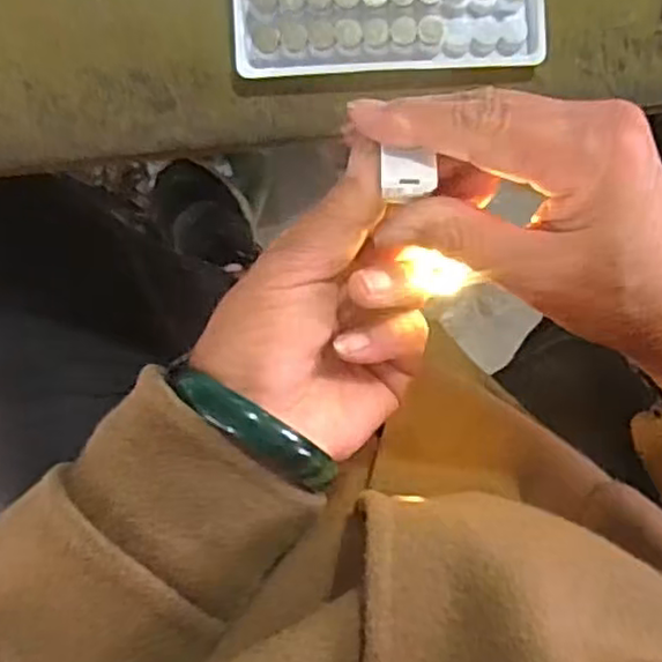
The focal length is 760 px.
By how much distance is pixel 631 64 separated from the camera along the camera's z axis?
0.316 meters

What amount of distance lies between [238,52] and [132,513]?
7.45 inches

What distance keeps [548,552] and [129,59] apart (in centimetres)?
25.6

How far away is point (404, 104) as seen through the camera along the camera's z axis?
247 millimetres

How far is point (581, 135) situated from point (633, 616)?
0.150 meters

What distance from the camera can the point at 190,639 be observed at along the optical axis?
0.251 meters

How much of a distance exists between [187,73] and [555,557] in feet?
0.790

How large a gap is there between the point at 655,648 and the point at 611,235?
128mm

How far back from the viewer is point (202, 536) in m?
0.249

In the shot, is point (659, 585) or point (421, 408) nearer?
point (659, 585)

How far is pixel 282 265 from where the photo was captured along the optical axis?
0.260 meters

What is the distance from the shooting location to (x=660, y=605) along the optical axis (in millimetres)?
234

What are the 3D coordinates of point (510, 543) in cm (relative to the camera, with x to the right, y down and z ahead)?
(5.4, 6.4, 22.4)

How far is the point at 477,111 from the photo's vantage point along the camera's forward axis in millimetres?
238

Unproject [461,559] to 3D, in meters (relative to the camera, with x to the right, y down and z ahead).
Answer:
(0.039, 0.067, 0.219)

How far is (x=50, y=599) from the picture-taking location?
244 mm

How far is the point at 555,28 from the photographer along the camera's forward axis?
1.044ft

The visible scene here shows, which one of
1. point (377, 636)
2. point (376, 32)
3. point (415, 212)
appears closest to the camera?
point (377, 636)

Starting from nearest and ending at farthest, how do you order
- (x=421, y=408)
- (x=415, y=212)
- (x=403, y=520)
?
(x=403, y=520) < (x=415, y=212) < (x=421, y=408)

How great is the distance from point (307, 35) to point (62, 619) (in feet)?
0.779

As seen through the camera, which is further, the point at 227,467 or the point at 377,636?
the point at 227,467

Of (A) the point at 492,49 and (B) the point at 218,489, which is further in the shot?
(A) the point at 492,49

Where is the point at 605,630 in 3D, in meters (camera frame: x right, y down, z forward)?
(0.082, 0.089, 0.221)
